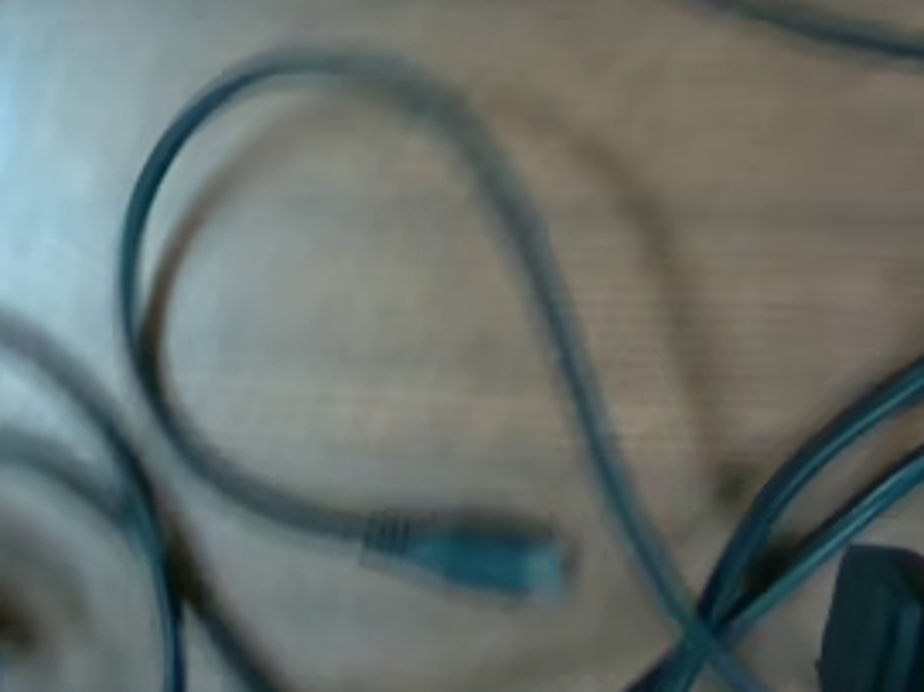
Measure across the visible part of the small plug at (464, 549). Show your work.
True size ≈ 4.6 cm
Edge pixels: (367, 533), (566, 567)
Size in the image = √((566 - 367)² + (567 - 533)²) = 202 px
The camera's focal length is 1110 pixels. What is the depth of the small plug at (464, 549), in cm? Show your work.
Distance from the camera = focal length · true size / size in the image = 1110 · 4.6 / 202 = 25.3 cm
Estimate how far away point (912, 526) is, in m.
0.23
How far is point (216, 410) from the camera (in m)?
0.27
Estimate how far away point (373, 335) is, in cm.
26.4
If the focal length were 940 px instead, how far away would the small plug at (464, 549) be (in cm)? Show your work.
Distance from the camera = focal length · true size / size in the image = 940 · 4.6 / 202 = 21.4 cm
